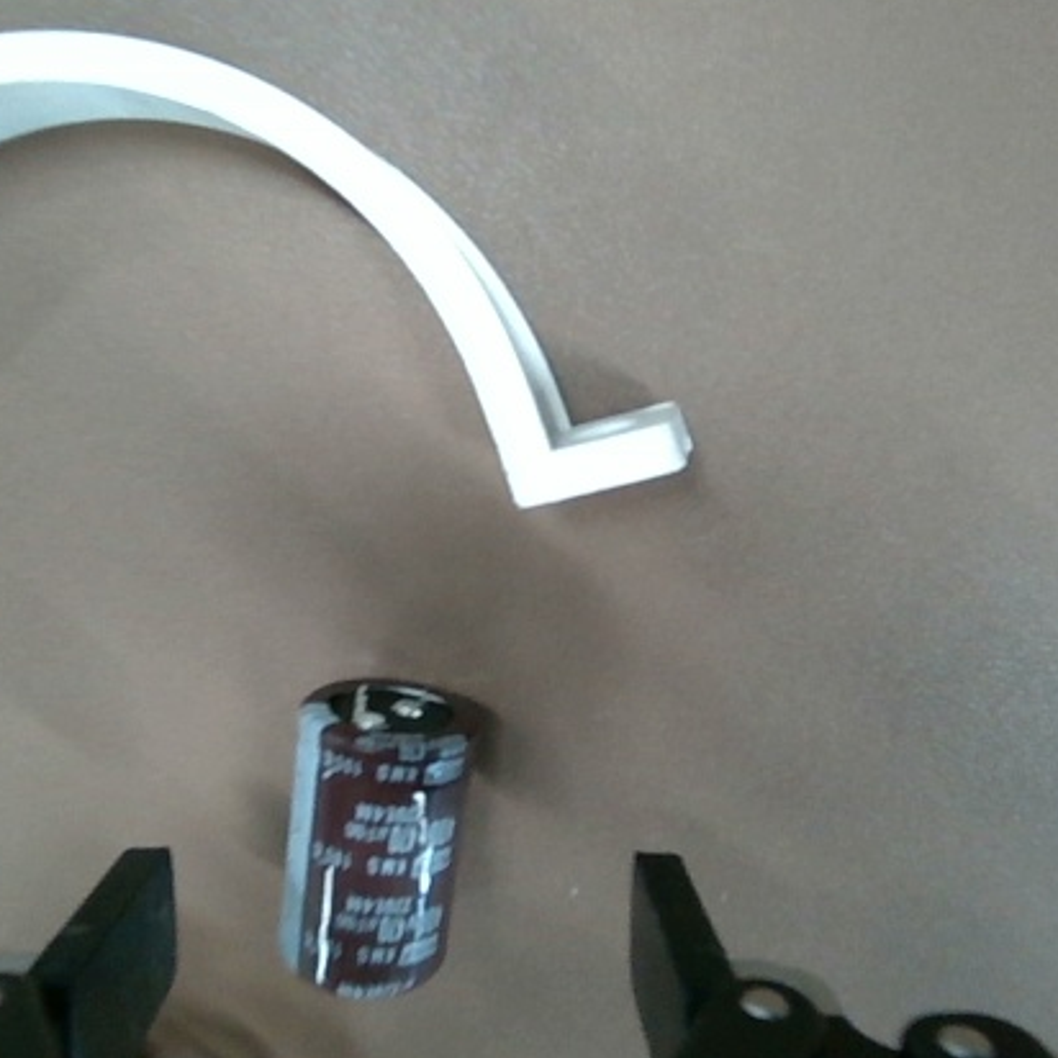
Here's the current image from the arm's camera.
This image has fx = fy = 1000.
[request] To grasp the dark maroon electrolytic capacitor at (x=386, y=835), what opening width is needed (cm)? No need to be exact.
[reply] 3 cm.
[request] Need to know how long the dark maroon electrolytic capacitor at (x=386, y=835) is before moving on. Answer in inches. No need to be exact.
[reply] 2 in.
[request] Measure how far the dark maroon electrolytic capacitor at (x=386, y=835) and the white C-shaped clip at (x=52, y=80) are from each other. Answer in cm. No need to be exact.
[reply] 13 cm.
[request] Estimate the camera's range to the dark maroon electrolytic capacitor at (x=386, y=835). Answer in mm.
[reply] 159 mm.
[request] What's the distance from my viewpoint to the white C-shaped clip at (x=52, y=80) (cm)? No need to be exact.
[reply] 15 cm.
